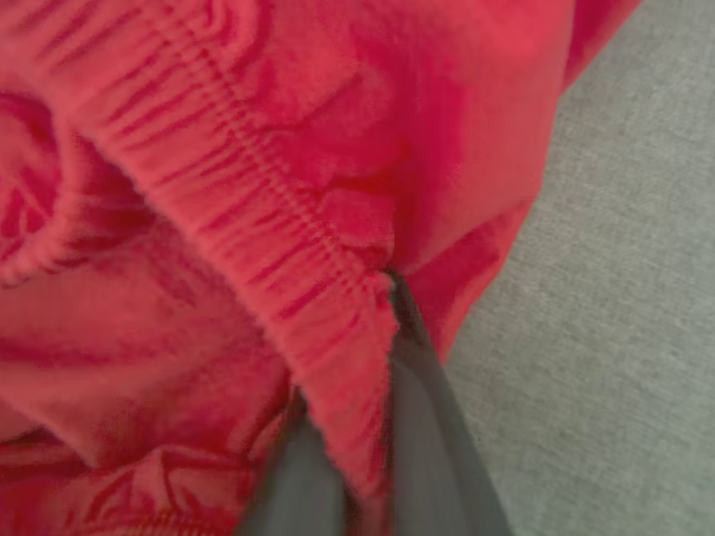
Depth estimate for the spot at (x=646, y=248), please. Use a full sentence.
The scene depth at the spot at (x=646, y=248) is 95 mm.
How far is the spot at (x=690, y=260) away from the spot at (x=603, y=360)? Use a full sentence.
The segment joining the spot at (x=690, y=260) and the spot at (x=603, y=360) has a length of 32 mm.
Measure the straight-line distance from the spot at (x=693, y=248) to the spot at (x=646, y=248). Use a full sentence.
Taking depth into account, the spot at (x=693, y=248) and the spot at (x=646, y=248) are 11 mm apart.
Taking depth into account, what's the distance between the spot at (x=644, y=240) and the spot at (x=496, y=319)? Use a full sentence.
The spot at (x=496, y=319) lies at a distance from the spot at (x=644, y=240) of about 40 mm.
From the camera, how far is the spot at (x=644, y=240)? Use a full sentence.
Judging by eye, the spot at (x=644, y=240) is 95 mm from the camera.
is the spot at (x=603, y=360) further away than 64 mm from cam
Yes
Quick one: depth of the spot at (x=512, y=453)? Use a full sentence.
The spot at (x=512, y=453) appears at a camera distance of 91 mm.
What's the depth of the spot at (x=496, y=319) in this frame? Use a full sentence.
The spot at (x=496, y=319) is at a depth of 94 mm.
